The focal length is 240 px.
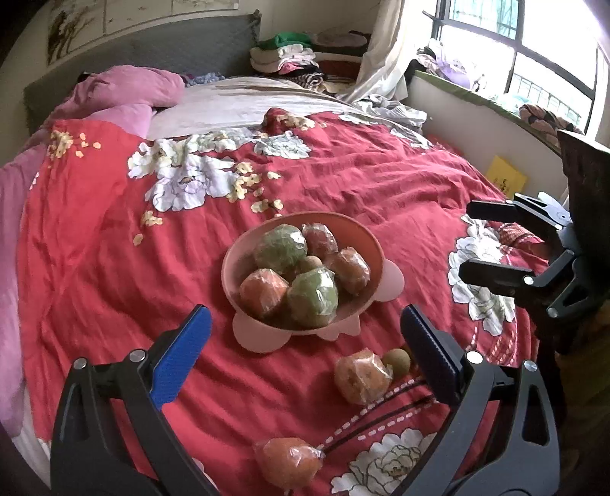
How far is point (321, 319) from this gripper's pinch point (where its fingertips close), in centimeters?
5.2

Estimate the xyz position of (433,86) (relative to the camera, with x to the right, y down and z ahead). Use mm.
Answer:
(998, -1225, 1312)

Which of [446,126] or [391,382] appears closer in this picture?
[391,382]

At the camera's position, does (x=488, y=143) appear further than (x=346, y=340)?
Yes

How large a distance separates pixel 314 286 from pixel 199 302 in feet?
0.330

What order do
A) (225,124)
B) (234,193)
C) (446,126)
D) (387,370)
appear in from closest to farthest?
(387,370)
(234,193)
(225,124)
(446,126)

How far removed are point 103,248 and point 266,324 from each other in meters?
0.232

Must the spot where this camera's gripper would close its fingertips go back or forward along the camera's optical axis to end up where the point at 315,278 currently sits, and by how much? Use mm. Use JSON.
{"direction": "forward", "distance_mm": 55}

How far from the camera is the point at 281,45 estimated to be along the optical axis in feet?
4.032

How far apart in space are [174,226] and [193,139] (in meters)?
0.290

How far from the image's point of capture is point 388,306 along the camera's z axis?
7.98 inches

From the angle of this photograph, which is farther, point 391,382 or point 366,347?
point 366,347

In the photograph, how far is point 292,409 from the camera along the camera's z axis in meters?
0.143

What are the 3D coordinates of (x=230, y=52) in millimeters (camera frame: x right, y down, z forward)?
(-592, -1534, 1342)

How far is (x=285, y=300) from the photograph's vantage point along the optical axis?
18.7 cm

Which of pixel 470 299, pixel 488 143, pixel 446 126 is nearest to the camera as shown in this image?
pixel 470 299

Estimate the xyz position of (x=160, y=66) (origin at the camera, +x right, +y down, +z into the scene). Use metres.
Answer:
(-1.070, -1.316, 1.107)

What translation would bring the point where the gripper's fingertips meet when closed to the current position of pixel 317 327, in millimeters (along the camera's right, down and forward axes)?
(10, 31, 47)

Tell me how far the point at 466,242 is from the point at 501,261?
0.229ft

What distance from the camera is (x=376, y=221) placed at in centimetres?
28.0

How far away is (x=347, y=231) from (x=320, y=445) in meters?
0.209

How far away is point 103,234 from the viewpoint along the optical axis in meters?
0.231

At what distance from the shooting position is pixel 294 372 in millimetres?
162

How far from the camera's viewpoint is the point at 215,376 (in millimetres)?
150

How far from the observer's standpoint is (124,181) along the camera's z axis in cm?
31.2

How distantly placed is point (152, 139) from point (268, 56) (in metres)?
1.377

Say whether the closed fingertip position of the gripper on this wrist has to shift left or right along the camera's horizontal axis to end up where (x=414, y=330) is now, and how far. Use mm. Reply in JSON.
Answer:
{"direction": "right", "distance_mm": 50}
